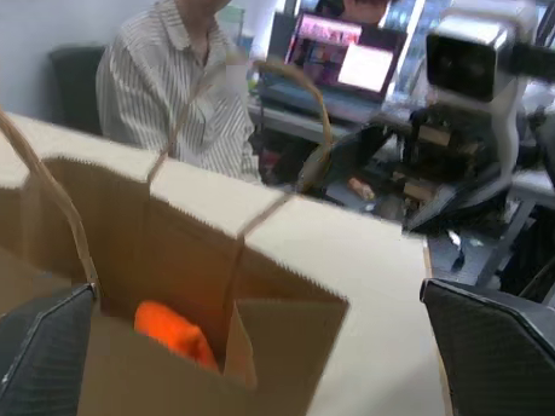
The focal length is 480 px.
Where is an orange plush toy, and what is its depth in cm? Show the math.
Location: (156, 319)
Edges: (136, 310), (212, 353)
Size in the image = sqrt((212 - 136)^2 + (353 - 310)^2) = 87 px
Physical size: about 6.0 cm
Depth = focal length * physical size / size in the image = 480 * 6.0 / 87 = 33.1 cm
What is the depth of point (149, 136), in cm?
92.1
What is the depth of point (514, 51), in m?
0.234
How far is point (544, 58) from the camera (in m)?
0.229
